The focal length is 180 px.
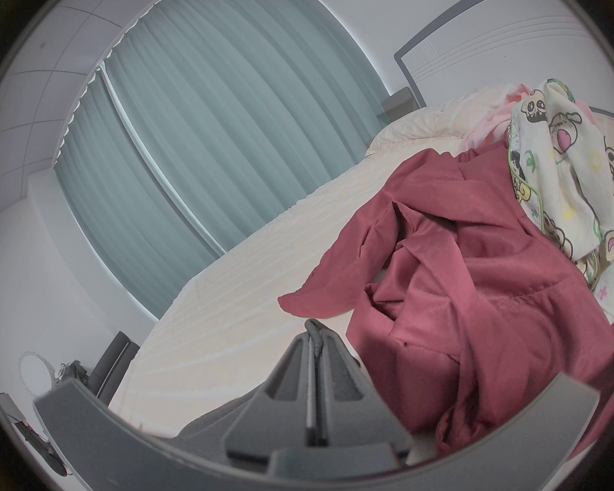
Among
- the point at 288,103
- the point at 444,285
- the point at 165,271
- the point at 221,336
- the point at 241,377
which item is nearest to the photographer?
the point at 444,285

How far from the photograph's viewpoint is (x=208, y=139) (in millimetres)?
1036

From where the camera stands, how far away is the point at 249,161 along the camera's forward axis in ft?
3.723

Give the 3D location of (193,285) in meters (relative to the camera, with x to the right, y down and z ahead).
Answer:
(-0.696, 0.244, 0.951)

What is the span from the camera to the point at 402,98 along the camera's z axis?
83.4 cm

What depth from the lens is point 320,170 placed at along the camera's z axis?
1203 millimetres

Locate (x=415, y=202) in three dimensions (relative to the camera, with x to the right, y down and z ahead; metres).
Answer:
(0.106, -0.042, 0.151)

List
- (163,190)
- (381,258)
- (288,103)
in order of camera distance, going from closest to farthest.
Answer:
1. (381,258)
2. (288,103)
3. (163,190)

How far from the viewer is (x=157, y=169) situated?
3.534 ft

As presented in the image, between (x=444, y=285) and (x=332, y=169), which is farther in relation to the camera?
(x=332, y=169)

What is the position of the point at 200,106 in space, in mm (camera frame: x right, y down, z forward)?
(-759, -980, 919)

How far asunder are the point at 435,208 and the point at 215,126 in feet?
4.600

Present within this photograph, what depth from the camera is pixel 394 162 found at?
0.520 m

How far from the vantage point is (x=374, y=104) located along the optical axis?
101.8 cm

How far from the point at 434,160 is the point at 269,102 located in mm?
1229

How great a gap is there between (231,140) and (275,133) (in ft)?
1.034

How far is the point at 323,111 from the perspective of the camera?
40.25 inches

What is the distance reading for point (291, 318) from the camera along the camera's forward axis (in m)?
0.252

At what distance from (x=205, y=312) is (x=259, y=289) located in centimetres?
24.8

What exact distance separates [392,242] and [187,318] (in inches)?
27.34

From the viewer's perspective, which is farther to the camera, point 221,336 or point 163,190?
point 163,190

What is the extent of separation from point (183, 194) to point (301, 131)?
1.027 metres
